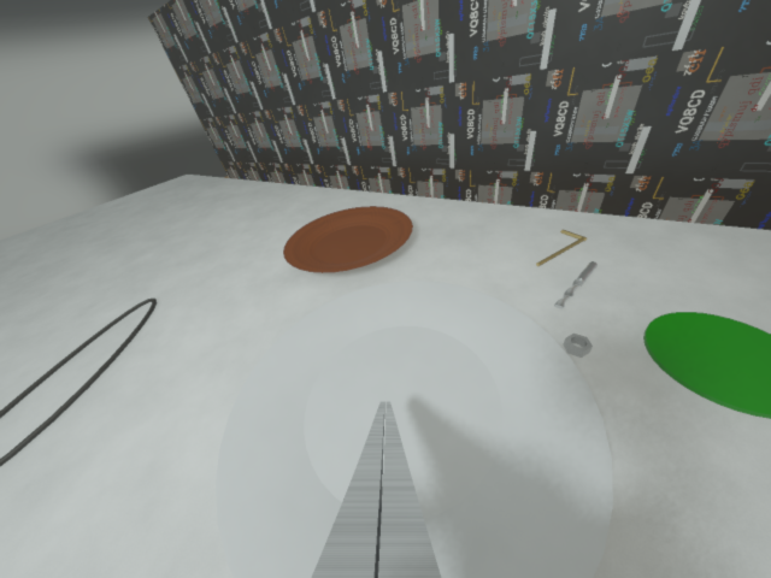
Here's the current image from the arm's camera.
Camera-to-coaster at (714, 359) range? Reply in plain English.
The coaster appears at a camera distance of 19.5 cm.
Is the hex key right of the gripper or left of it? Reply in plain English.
To grasp the hex key, the jaws have to slide right.
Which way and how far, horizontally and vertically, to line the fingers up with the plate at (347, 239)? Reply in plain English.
Aligning the claw with the plate at (347, 239) in the gripper's own frame takes 6.3 cm to the left and 13.4 cm up.
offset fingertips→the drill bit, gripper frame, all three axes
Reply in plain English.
Relative to the gripper's fingertips, the drill bit is positioned 18.5 cm to the right, 7.1 cm up and 10.6 cm forward.
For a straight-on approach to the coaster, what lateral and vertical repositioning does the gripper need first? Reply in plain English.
To center the coaster on the tool axis, the gripper moves 23.4 cm to the right and 2.1 cm up.
